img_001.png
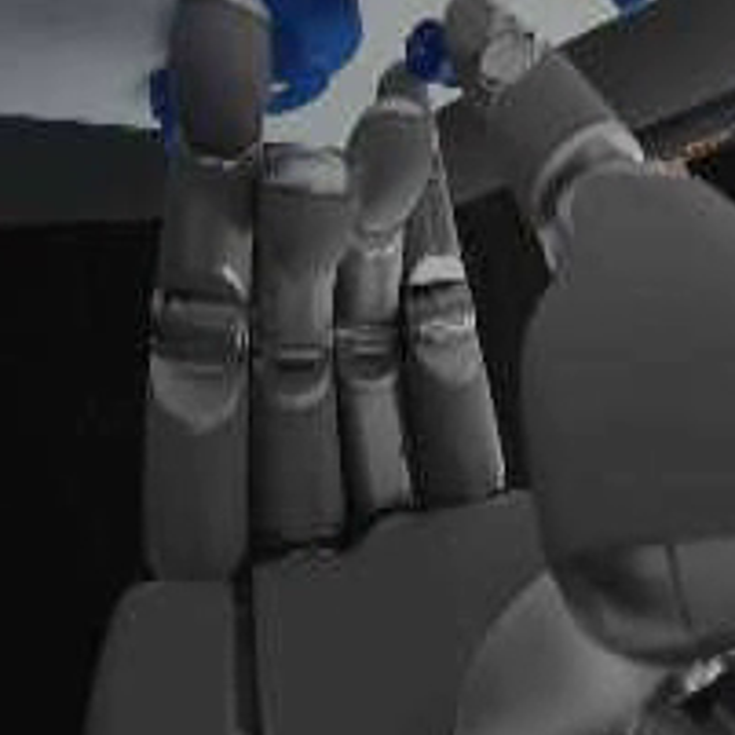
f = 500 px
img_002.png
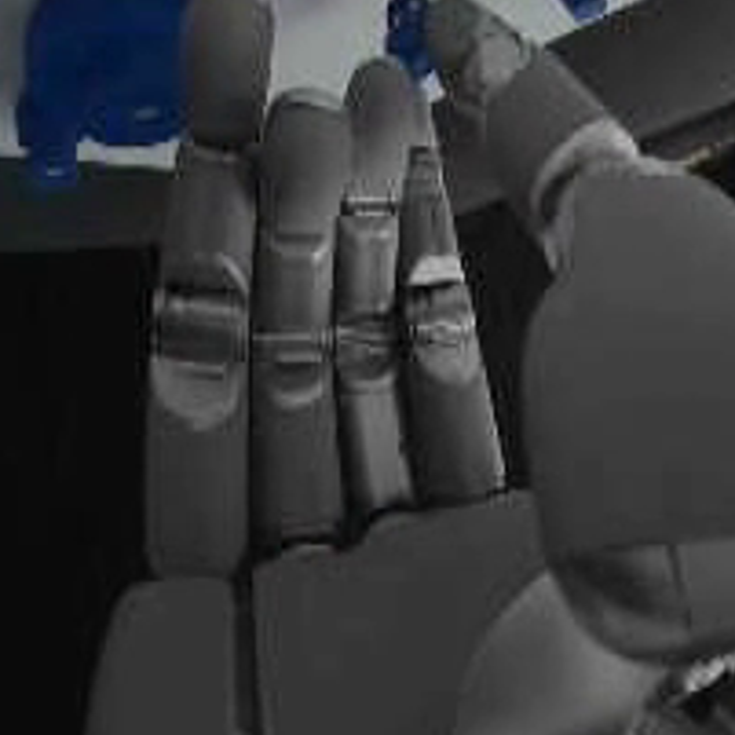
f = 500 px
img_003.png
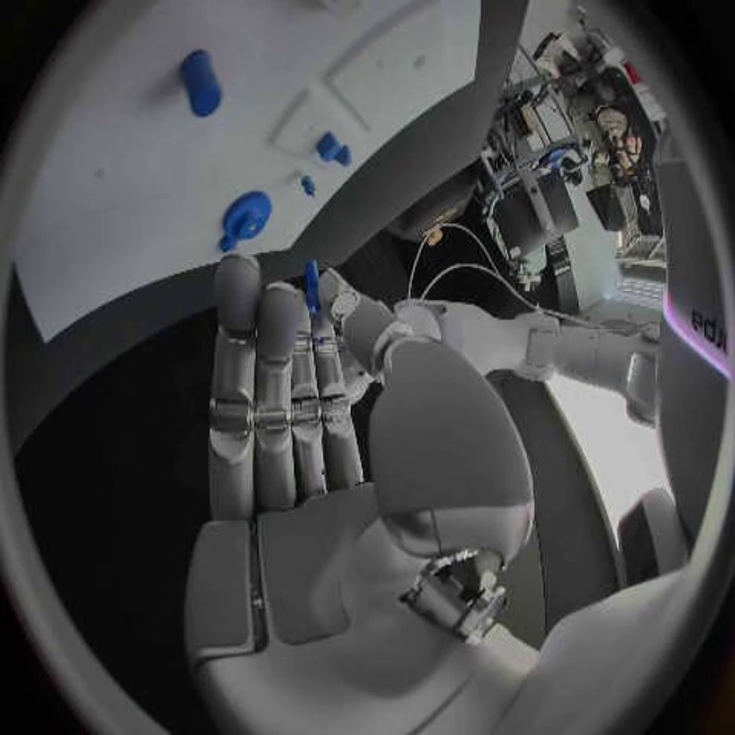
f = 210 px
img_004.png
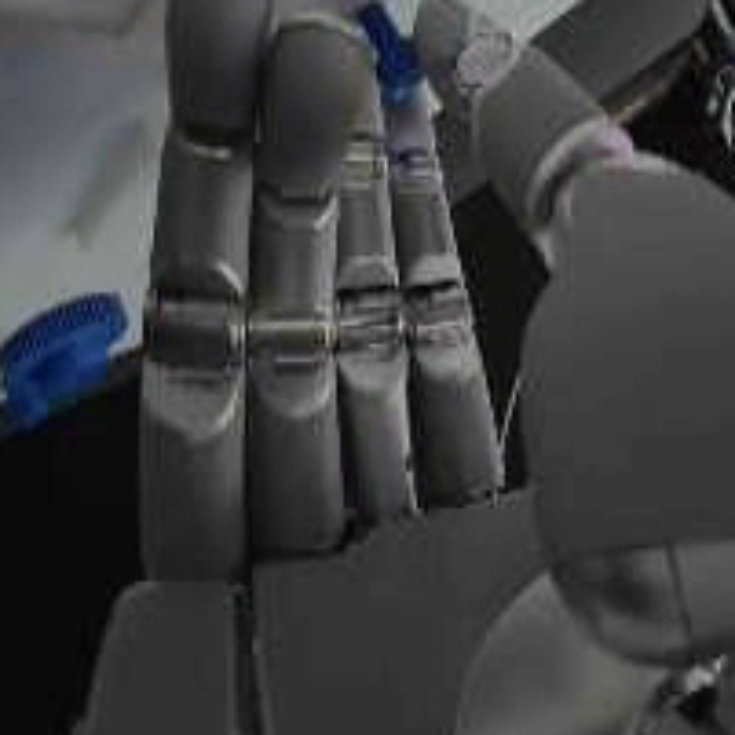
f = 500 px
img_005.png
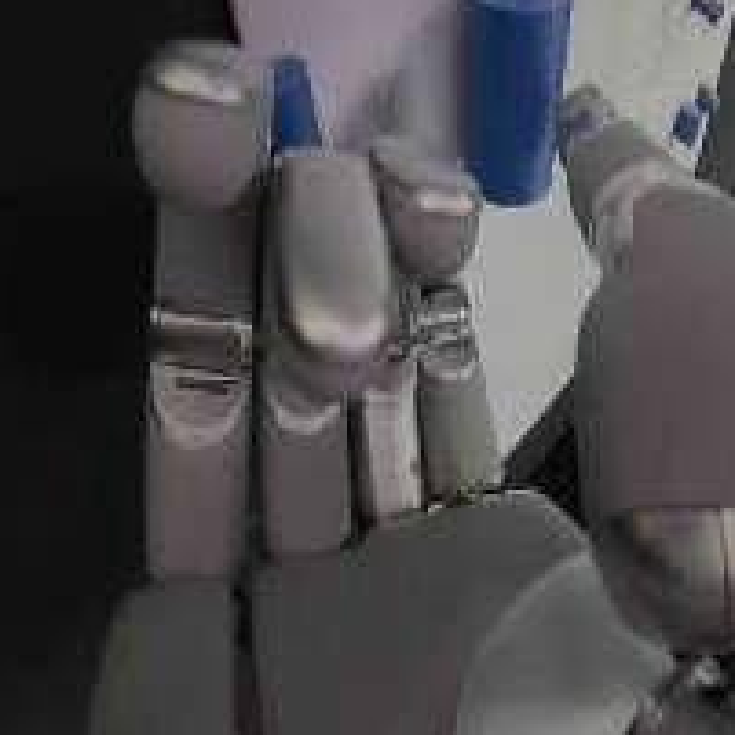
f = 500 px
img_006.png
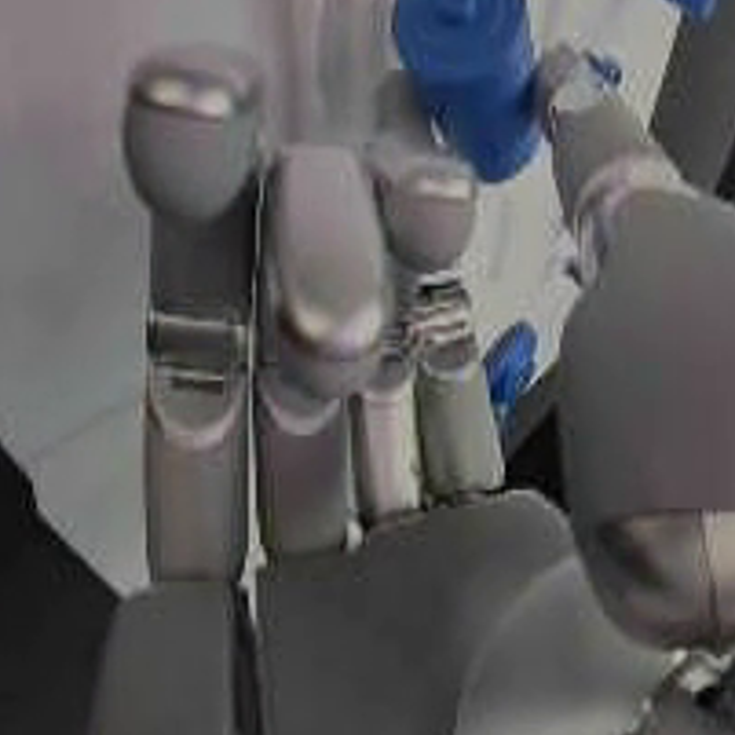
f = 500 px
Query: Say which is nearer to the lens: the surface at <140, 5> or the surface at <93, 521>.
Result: surface at <140, 5>
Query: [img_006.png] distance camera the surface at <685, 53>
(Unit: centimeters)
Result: 27.6
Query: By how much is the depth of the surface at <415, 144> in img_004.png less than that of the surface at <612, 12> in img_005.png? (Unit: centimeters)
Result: 4.7
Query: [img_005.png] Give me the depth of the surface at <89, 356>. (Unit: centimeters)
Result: 12.8
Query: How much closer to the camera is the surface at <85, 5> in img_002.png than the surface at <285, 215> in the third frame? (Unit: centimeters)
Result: 16.8
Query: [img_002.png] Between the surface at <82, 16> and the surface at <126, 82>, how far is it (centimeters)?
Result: 1.8
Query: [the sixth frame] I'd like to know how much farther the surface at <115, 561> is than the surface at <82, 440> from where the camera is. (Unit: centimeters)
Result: 4.5
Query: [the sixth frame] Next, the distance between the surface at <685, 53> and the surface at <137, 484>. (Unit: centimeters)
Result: 40.1
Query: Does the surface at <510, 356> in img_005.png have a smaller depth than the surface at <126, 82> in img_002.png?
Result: No
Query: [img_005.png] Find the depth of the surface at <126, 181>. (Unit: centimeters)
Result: 10.8
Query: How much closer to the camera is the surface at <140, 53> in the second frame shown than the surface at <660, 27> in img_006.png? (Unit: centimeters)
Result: 12.1
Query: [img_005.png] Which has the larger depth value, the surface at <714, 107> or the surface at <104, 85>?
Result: surface at <714, 107>
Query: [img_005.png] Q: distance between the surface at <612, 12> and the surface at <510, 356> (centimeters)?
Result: 16.7
